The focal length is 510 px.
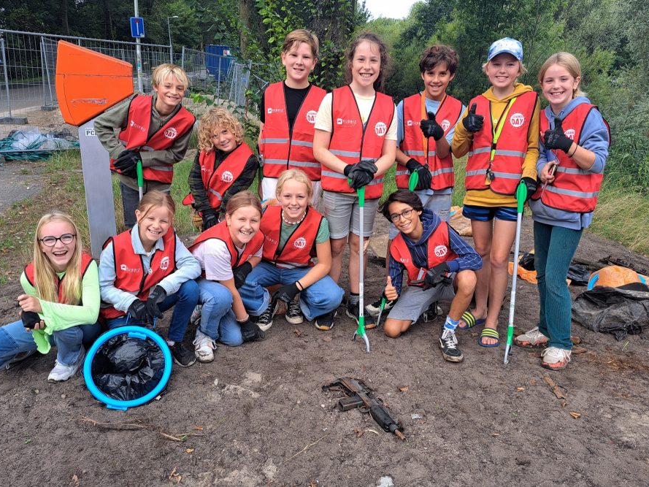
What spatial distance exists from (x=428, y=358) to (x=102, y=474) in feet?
7.18

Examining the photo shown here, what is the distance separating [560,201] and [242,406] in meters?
2.43

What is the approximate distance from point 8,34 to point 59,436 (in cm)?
984

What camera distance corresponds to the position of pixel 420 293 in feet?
13.3

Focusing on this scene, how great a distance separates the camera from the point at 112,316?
11.2ft

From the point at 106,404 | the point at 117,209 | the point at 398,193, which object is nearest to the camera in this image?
the point at 106,404

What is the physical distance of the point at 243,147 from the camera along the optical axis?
4.26 m

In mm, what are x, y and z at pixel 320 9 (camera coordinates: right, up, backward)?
(-57, 3071, -6715)

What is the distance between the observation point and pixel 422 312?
4.14 meters

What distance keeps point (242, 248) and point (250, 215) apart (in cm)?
35

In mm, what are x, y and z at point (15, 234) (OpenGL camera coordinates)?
(-3559, 101, -5889)

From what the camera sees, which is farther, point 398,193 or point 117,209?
point 117,209

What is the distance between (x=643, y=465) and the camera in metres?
2.66

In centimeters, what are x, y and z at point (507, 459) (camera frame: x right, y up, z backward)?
(95, -113, -267)

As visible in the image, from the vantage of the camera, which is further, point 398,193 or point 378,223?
point 378,223

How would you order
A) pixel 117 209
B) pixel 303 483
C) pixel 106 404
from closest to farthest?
pixel 303 483
pixel 106 404
pixel 117 209

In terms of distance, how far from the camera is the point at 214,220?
169 inches

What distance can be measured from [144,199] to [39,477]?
1715mm

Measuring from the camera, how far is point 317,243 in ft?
13.1

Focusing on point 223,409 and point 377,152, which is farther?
point 377,152

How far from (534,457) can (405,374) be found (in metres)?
0.96

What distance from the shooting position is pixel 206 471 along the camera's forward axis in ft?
8.45

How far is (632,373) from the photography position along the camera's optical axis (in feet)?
11.8
